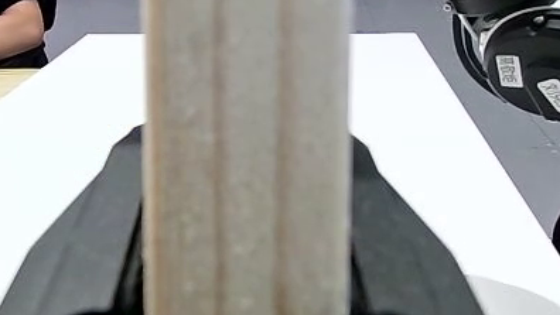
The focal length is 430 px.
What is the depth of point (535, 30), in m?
0.236
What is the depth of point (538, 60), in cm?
24.3
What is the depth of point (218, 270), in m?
0.054
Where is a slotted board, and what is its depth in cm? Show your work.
Position in the image: (248, 116)
Opposite edges: (146, 101), (347, 101)
Span in pixels = 347 - 146 = 201 px
Real span ~ 2.4 cm
Distance = focal length * real span / span in pixels = 430 * 2.4 / 201 = 5.1 cm
